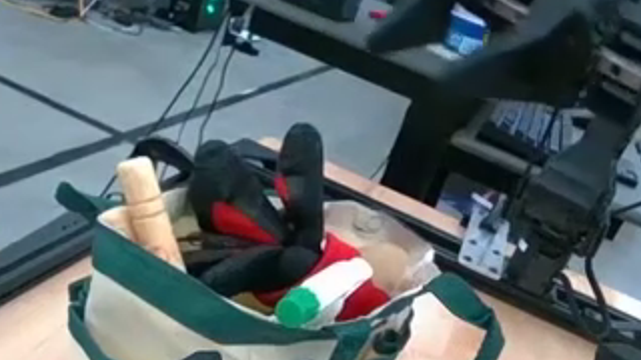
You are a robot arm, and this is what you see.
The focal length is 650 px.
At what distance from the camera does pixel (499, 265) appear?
The depth is 0.72 metres.
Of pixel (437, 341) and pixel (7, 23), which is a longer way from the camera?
Looks like pixel (7, 23).
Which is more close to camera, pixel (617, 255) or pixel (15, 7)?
Pixel (617, 255) is closest.
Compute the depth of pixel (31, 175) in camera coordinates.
I'd say 2.35 metres.
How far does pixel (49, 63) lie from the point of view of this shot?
Roughly 3.40 metres from the viewpoint.
